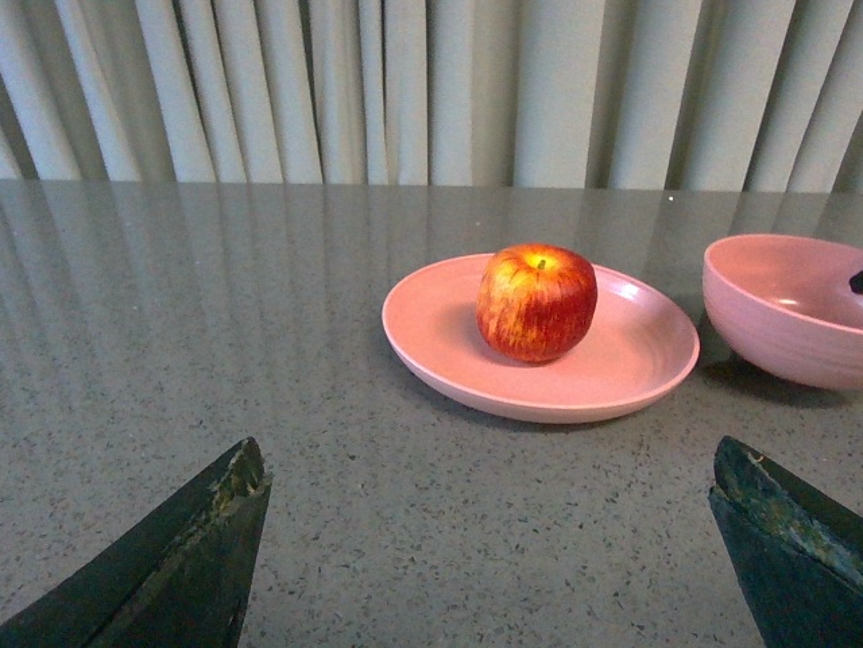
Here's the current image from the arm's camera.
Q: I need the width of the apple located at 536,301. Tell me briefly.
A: Best guess: 2.7in.
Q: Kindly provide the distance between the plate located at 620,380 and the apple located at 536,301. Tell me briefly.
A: 3.0in
